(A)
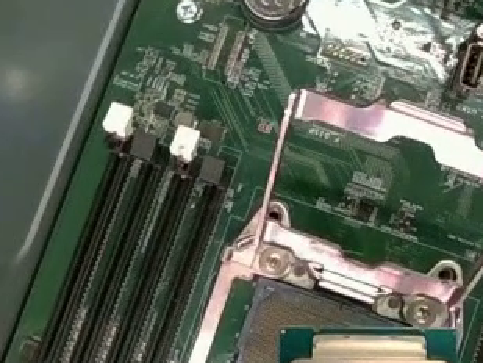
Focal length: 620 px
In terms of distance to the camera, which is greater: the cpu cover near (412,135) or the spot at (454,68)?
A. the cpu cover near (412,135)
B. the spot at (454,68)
B.
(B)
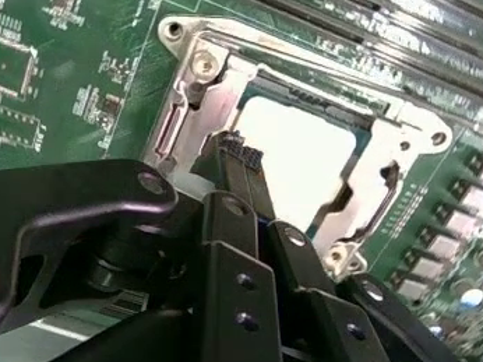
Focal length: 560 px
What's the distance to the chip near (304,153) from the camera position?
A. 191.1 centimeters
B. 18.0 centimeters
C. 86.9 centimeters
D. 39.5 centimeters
B.
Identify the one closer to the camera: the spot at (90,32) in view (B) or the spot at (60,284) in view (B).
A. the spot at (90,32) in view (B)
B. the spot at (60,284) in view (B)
B.
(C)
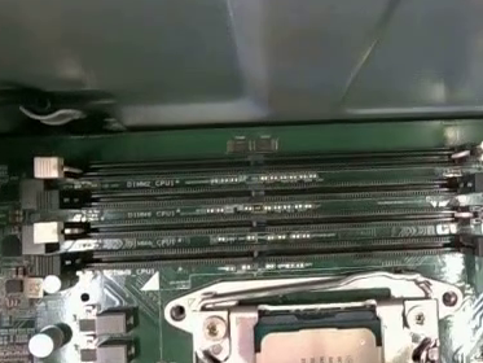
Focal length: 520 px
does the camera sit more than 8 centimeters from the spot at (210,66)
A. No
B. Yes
B.
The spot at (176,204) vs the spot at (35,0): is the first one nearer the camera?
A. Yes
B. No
B.
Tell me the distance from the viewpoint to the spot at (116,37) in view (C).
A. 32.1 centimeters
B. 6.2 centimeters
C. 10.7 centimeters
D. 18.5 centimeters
C.
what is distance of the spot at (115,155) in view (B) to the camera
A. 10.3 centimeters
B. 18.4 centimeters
B.
